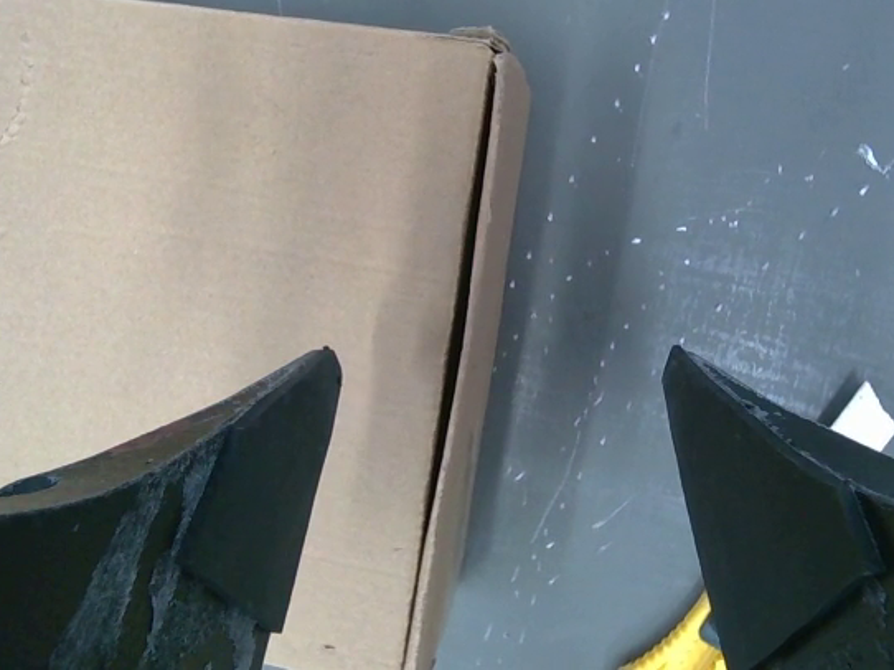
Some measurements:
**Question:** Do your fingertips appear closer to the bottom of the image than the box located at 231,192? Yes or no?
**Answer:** yes

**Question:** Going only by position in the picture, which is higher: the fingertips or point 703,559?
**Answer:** the fingertips

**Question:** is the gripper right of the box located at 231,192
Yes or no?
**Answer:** yes

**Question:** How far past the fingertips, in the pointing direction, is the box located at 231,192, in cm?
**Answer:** 5.3 cm

